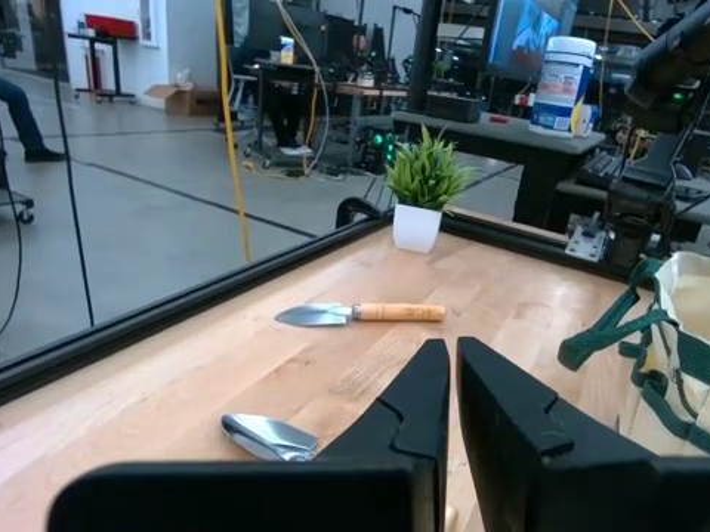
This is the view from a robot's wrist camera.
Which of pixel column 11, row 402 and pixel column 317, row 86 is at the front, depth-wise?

pixel column 11, row 402

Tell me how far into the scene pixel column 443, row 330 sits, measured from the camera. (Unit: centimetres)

49.2

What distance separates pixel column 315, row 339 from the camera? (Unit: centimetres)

45.3

